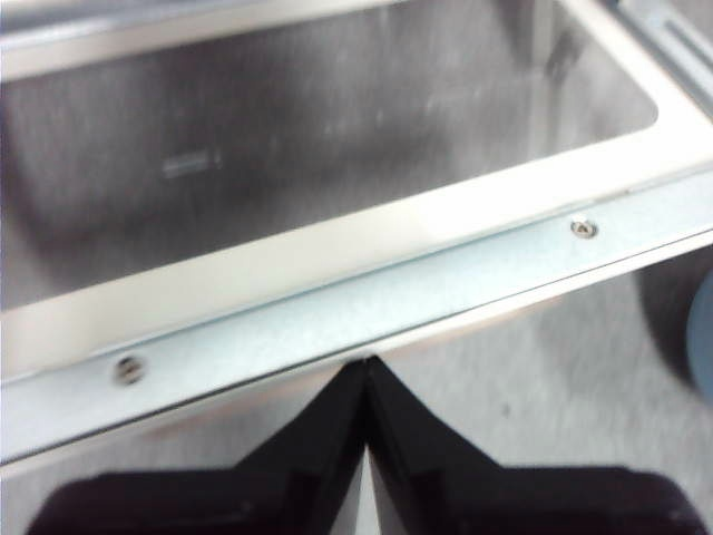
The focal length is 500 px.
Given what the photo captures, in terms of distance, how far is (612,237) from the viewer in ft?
0.493

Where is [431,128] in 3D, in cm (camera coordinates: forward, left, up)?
(24.8, -3.3, 6.8)

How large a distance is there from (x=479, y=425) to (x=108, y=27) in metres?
0.244

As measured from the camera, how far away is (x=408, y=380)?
238 millimetres

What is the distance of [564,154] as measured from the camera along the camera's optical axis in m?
0.175

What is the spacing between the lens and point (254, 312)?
0.140m

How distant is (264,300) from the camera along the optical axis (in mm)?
145

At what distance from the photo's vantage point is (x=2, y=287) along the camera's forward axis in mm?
213

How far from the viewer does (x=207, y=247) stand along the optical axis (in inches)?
8.94

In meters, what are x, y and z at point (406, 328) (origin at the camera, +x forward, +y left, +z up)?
(0.135, -0.011, -0.016)

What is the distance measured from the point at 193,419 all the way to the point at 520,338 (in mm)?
157

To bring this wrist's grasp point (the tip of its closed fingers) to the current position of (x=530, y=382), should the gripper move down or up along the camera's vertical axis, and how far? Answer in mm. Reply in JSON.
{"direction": "down", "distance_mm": 26}

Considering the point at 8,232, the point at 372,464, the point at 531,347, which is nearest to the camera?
the point at 372,464

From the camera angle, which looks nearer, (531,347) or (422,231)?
(422,231)

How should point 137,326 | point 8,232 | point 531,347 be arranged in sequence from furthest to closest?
point 531,347 → point 8,232 → point 137,326

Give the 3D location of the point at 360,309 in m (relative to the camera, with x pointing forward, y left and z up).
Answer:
(0.139, 0.001, -0.011)

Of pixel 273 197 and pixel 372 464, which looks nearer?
pixel 372 464

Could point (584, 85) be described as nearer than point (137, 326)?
No

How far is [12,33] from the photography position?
0.209 metres

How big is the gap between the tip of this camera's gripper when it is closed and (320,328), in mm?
23

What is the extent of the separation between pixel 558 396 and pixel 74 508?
23.6 cm

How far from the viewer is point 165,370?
0.427 feet

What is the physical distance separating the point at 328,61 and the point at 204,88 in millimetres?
59

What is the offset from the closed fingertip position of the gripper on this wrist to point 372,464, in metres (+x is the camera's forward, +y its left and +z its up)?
(-0.009, -0.001, -0.014)

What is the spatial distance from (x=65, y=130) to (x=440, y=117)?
0.560ft

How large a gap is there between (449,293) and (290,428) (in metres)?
0.065

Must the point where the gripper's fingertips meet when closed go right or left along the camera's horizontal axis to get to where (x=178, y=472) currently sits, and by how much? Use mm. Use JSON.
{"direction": "left", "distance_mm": 22}
